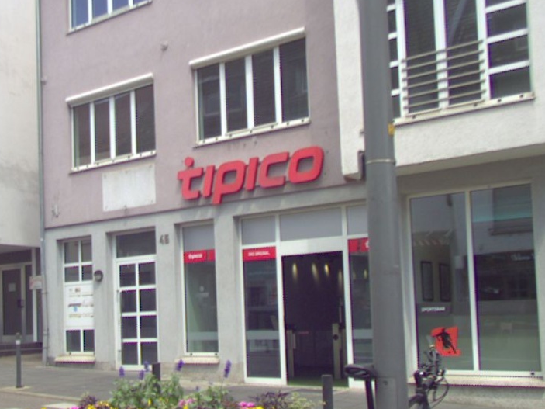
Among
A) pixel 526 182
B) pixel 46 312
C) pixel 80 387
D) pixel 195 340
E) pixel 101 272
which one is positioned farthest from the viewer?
pixel 46 312

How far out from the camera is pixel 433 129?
11.7 meters

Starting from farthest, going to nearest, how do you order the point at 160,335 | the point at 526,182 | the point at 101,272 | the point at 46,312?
the point at 46,312
the point at 160,335
the point at 101,272
the point at 526,182

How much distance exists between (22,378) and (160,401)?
4.33 metres

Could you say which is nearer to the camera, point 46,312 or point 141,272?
point 141,272

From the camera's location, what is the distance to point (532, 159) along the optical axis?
11835mm

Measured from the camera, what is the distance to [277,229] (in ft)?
45.6

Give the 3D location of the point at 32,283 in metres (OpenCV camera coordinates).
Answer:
(-6.49, 2.05, 20.22)

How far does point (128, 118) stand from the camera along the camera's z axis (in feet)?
60.0

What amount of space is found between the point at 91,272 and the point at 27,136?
195 inches

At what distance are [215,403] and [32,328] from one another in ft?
33.6

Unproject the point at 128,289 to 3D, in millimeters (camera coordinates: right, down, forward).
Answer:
(-2910, 1648, 15437)

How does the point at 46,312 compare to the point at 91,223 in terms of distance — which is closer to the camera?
the point at 91,223

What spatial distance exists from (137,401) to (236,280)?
3297 mm

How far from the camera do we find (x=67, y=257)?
653 inches

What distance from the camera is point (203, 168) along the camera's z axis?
14484 millimetres

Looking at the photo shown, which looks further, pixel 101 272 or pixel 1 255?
pixel 1 255

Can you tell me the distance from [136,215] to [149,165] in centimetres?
100

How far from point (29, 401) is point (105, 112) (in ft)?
28.4

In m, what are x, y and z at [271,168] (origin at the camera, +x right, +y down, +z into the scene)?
(-0.06, -0.61, 13.82)

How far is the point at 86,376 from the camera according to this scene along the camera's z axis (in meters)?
14.7

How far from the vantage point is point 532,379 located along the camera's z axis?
11612mm

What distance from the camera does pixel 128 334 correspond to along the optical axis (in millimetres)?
15475
